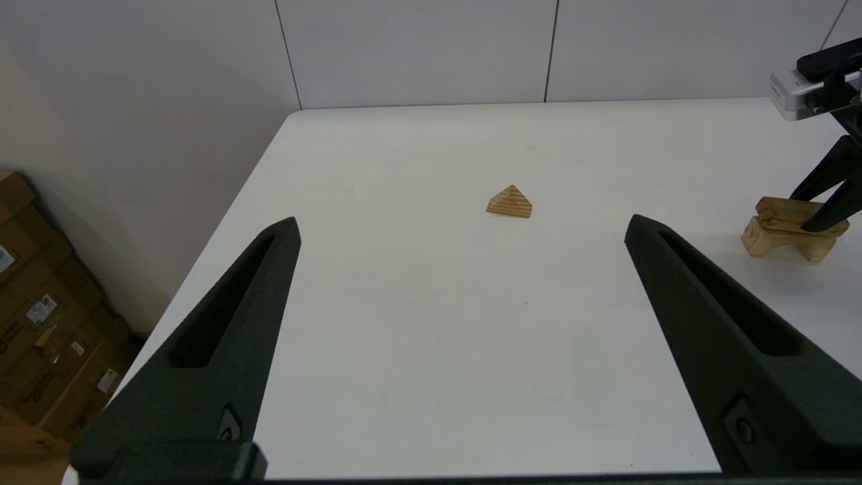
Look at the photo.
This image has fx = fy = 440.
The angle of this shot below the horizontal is 40°.
